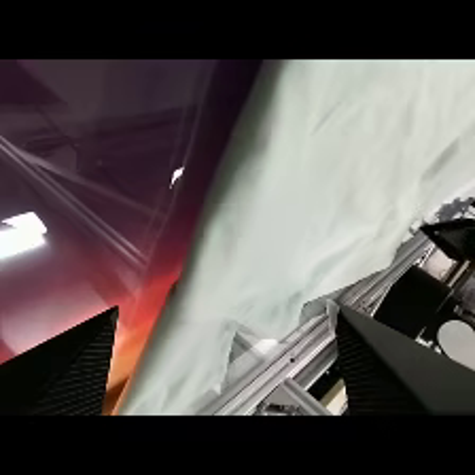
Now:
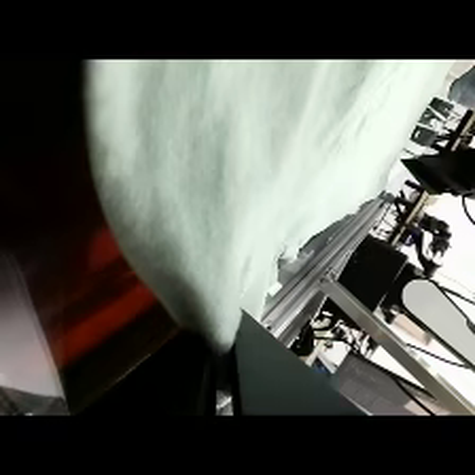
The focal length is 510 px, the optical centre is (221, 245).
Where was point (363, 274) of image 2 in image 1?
[404, 306]
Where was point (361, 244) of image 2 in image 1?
[403, 276]
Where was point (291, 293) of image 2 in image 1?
[317, 329]
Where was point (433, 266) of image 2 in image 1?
out of view
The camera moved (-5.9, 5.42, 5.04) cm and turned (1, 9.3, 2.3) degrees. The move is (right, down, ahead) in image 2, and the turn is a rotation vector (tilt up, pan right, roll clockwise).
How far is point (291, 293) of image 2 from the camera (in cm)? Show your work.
In image 1: (317, 329)
Lens distortion: small
With the camera's turn undone = (317, 329) rotated by (-1, -9.3, -2.3) degrees = (237, 334)
Parallax in x = 237 − 291 = -54 px
Pixels from centre = 237 − 221 = 16 px
Depth = (focal length × move right − pixels from centre × move ahead) ÷ parallax = (510 × (-5.9) − 16 × 5.04) ÷ (-54) = (-3009 − 80.64) ÷ (-54) = -3089.64 ÷ (-54) = 57.2 cm
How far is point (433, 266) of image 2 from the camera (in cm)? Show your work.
In image 1: out of view, so can't triangulate
Depth ≈ 247.9 cm
